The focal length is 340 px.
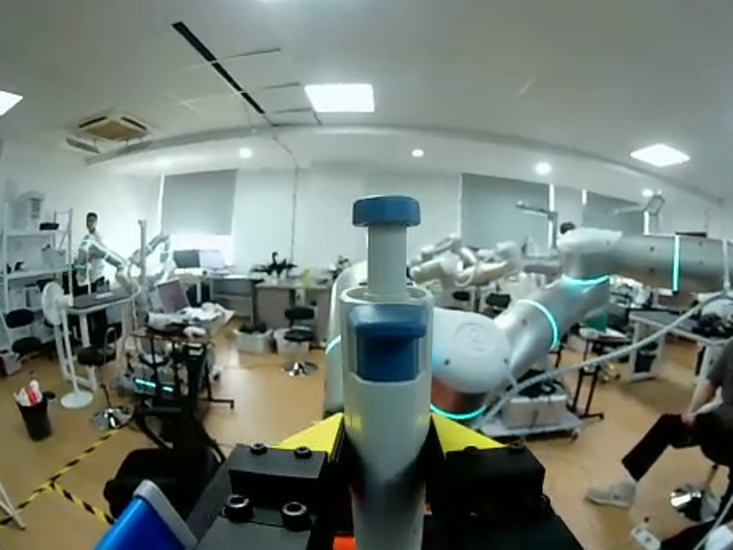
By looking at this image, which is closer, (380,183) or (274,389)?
(274,389)

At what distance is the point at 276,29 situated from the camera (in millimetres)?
1706

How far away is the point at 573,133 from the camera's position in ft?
9.771

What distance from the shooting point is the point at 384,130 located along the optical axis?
140.25 inches

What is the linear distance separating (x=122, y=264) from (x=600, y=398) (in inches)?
168.26

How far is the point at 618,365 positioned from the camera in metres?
3.250

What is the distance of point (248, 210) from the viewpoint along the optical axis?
17.552 ft

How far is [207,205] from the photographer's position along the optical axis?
5.386 m

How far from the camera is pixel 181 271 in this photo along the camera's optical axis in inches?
205.74

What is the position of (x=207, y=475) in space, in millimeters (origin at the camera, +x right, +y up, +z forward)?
(-558, -678, 926)

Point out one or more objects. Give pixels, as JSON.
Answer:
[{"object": "pipette", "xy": [384, 402]}]

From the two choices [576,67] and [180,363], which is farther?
[180,363]

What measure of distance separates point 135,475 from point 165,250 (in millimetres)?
2631

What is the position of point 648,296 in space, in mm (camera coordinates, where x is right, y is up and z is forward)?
(3908, -253, 3518)

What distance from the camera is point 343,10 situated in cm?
153.5

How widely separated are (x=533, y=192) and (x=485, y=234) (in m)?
1.176

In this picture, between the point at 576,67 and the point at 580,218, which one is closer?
the point at 576,67

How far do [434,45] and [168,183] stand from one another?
5403 mm
